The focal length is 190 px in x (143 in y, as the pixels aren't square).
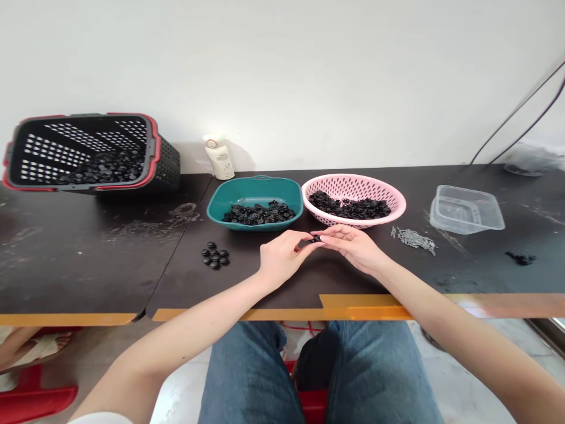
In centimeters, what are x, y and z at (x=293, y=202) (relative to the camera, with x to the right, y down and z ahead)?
(2.9, -3.5, 51.2)

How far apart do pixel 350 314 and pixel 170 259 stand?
37.3 cm

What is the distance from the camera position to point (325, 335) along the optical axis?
0.546 metres

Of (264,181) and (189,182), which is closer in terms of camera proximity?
(264,181)

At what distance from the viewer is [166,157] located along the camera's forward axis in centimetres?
51.0

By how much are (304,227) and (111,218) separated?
54.6 cm

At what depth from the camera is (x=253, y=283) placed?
0.304m

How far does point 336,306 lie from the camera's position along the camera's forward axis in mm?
319

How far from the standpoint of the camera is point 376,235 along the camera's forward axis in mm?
463

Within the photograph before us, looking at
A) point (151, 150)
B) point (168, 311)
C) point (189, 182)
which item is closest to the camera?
point (168, 311)

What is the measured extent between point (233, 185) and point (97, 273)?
0.391 metres

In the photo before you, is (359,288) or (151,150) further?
(151,150)

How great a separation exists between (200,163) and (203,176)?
0.065m

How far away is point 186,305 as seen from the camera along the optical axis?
32.3 cm

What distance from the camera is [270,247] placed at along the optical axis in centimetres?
30.3

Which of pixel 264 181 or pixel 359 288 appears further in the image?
pixel 264 181

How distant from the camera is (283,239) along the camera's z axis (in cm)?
30.1

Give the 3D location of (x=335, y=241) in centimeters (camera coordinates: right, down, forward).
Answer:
(8.9, 6.6, 32.2)

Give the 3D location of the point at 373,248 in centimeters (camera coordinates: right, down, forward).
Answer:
(15.2, 8.2, 32.2)

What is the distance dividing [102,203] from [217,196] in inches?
16.51

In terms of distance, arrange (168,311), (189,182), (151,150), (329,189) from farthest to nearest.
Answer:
(189,182), (329,189), (151,150), (168,311)

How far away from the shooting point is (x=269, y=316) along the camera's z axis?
0.311 m

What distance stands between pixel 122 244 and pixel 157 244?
91 mm
